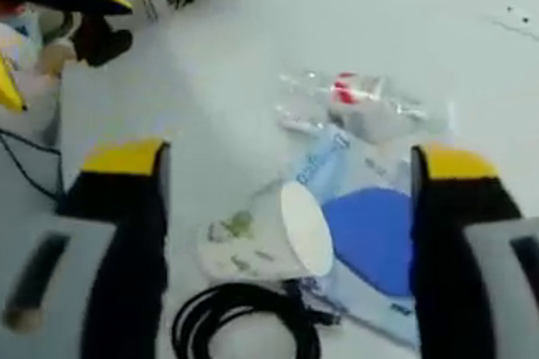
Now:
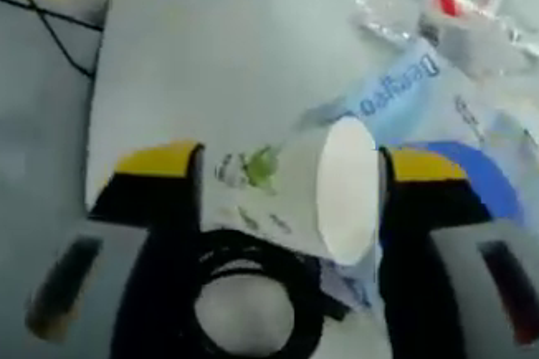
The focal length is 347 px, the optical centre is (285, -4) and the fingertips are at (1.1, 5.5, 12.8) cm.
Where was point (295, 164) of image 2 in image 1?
[264, 215]
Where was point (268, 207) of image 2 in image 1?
[252, 247]
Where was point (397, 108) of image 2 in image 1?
[324, 174]
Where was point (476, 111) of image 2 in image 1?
[383, 165]
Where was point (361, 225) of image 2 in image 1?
[320, 251]
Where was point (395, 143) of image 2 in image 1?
[329, 198]
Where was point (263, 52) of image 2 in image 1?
[209, 156]
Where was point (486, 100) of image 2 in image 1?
[388, 155]
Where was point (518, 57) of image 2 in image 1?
[405, 120]
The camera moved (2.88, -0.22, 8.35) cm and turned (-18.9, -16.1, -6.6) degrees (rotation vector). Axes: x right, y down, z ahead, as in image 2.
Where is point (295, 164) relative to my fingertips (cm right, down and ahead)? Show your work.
In image 1: (264, 215)
Lens distortion: too large to triangulate
Estimated depth ≈ 14.0 cm
Right of the camera ≈ 0.4 cm
Down from the camera ≈ 7.4 cm
Offset = (right, down, depth) − fingertips = (0.4, 7.4, 14.0) − (1.1, 5.5, 12.8) = (-0.7, 1.9, 1.2) cm
Would closing now pinch that exact spot? no
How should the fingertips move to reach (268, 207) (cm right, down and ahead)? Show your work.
In image 1: (252, 247)
Lens distortion: too large to triangulate
Estimated depth ≈ 13.6 cm
Right of the camera ≈ -0.8 cm
Down from the camera ≈ 9.5 cm
Offset = (right, down, depth) − fingertips = (-0.8, 9.5, 13.6) − (1.1, 5.5, 12.8) = (-1.9, 4.0, 0.8) cm
Would closing now pinch that exact spot? no
